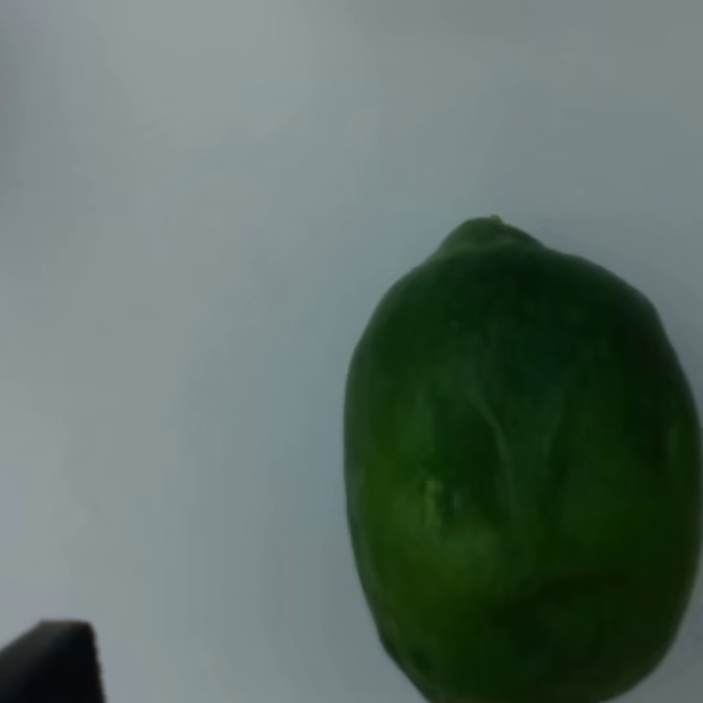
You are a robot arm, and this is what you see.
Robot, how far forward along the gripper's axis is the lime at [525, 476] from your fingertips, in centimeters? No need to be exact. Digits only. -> 3
